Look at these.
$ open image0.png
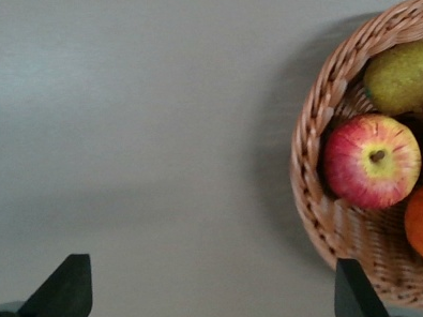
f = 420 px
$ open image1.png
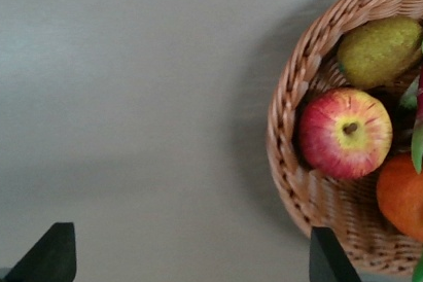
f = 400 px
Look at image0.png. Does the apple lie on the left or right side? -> right
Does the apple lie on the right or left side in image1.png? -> right
